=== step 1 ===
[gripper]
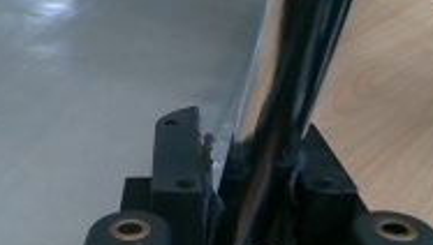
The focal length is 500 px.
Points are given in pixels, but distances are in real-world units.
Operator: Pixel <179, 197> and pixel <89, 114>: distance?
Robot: 19.1 centimetres.
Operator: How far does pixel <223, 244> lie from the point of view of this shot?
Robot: 8.9 centimetres.
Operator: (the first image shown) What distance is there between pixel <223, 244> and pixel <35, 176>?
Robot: 14.7 centimetres.
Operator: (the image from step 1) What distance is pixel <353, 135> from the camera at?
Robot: 29.1 centimetres.
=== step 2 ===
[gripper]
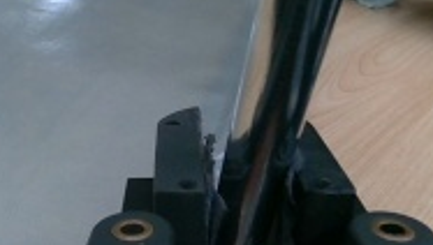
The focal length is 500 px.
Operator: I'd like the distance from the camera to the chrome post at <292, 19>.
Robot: 7.3 centimetres.
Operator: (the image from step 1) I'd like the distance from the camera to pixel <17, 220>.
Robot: 19.2 centimetres.
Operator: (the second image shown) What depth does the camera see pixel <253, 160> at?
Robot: 8.3 centimetres.
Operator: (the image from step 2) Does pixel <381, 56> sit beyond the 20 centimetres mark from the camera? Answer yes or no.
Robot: Yes.
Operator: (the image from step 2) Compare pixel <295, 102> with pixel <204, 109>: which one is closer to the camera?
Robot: Pixel <295, 102>.
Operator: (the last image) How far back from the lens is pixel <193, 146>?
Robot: 9.2 centimetres.
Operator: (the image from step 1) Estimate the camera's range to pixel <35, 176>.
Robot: 21.3 centimetres.
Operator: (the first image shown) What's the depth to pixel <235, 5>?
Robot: 41.2 centimetres.
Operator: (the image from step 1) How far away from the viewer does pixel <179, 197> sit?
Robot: 7.7 centimetres.
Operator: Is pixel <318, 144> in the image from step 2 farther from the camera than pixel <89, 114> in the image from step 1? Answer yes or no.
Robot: No.
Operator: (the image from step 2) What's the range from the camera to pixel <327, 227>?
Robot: 8.1 centimetres.
